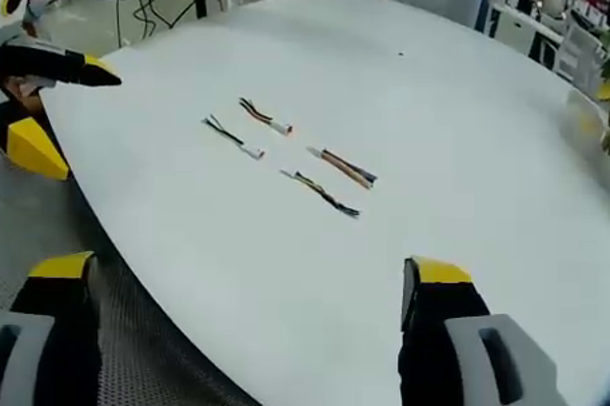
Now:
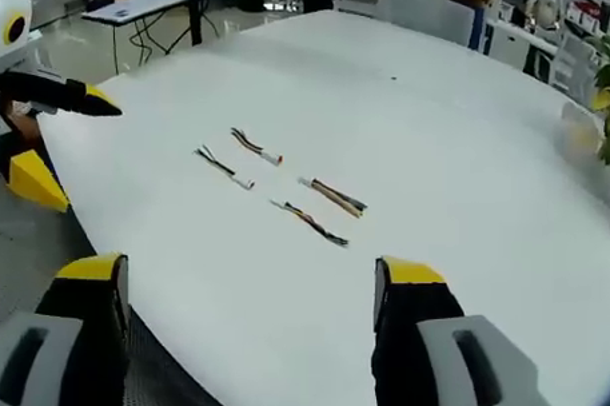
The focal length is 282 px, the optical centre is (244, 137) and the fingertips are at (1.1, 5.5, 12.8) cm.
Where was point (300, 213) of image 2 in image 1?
[311, 183]
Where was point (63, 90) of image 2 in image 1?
[62, 61]
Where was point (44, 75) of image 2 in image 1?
[42, 47]
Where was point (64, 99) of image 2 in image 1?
[63, 71]
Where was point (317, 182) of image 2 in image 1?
[327, 152]
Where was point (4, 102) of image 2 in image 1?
[2, 77]
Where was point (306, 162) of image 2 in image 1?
[315, 131]
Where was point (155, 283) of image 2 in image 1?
[158, 253]
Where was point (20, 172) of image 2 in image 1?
[18, 140]
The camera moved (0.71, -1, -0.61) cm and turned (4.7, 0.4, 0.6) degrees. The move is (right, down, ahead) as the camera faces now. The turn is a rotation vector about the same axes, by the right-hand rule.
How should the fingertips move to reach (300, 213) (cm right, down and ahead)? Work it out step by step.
Match in image 1: (311, 183)
Lens distortion: too large to triangulate
Estimated depth ≈ 27.7 cm
Right of the camera ≈ 5.8 cm
Down from the camera ≈ 7.8 cm
Offset = (right, down, depth) - fingertips = (5.8, 7.8, 27.7) - (1.1, 5.5, 12.8) = (4.7, 2.3, 14.9) cm
Between the fingers? no
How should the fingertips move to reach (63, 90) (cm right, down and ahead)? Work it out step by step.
Match in image 1: (62, 61)
Lens distortion: too large to triangulate
Estimated depth ≈ 22.3 cm
Right of the camera ≈ -17.0 cm
Down from the camera ≈ -4.4 cm
Offset = (right, down, depth) - fingertips = (-17.0, -4.4, 22.3) - (1.1, 5.5, 12.8) = (-18.1, -9.9, 9.5) cm
Between the fingers? no
